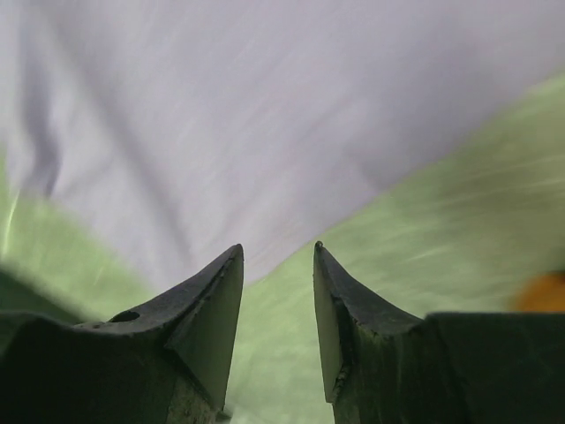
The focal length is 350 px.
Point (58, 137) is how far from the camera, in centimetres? Its depth is about 25.0 centimetres.
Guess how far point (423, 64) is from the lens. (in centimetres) That's 18.9 centimetres.
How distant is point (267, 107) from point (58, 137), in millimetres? About 159 millimetres apart.
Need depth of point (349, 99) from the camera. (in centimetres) I'd estimate 20.5 centimetres.
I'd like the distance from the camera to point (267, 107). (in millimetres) 215 millimetres or so.
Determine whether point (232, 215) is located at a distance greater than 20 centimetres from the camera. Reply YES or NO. YES
